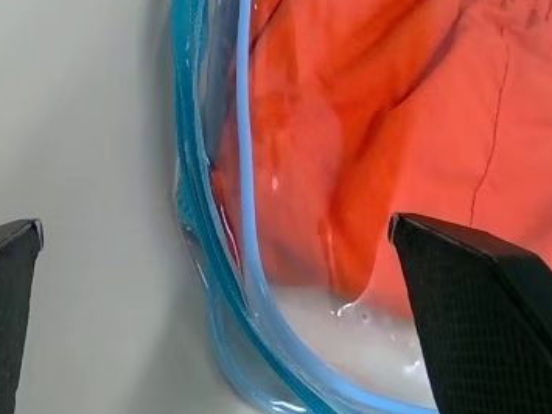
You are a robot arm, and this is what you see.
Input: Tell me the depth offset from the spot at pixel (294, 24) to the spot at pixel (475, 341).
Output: Around -87 mm.
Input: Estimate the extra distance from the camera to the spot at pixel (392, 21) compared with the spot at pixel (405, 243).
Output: Around 81 mm.
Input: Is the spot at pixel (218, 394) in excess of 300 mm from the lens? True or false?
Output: False.
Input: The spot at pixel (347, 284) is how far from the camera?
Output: Around 155 mm.
